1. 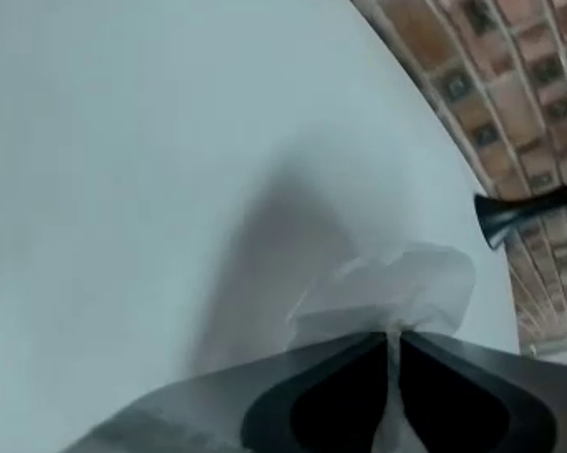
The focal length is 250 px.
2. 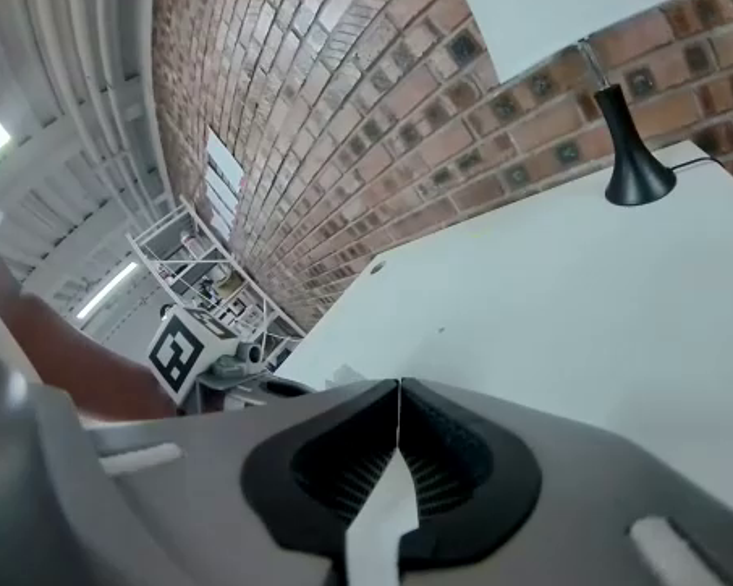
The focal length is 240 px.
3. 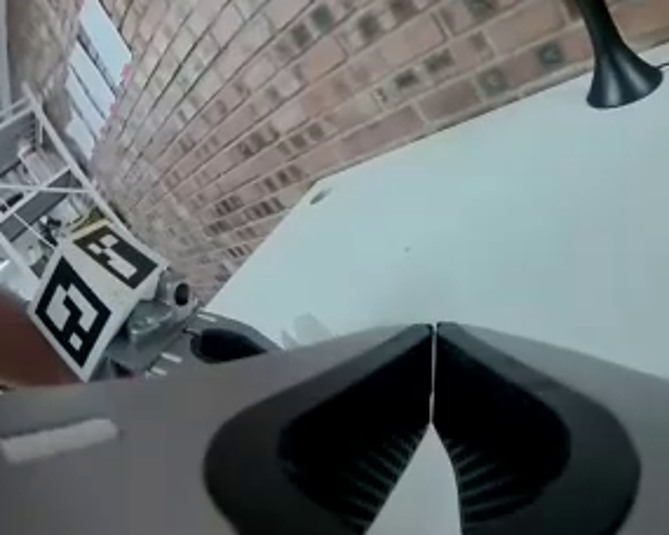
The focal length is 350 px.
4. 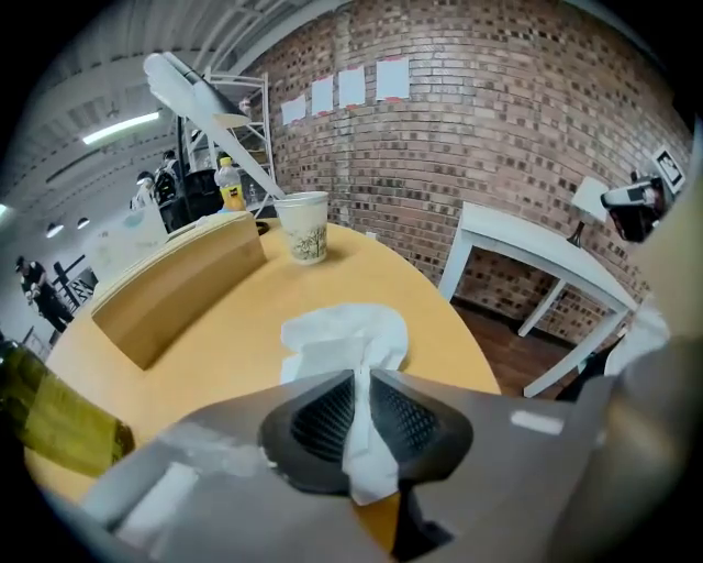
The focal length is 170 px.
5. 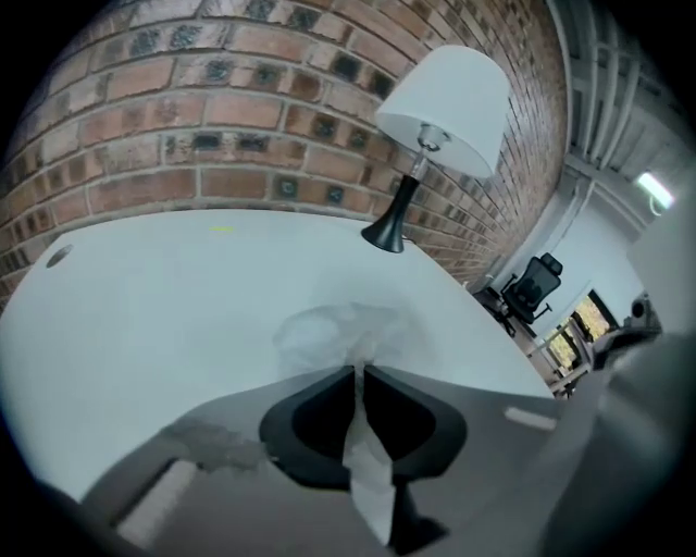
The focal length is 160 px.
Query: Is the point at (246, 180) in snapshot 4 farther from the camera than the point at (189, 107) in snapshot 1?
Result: yes
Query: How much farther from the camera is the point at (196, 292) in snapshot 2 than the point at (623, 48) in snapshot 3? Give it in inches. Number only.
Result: 74.1
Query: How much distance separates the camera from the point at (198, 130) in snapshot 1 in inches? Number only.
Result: 3.5
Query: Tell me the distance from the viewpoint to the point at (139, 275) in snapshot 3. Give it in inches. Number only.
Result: 9.8
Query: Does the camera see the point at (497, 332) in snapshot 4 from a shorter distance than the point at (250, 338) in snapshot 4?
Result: no
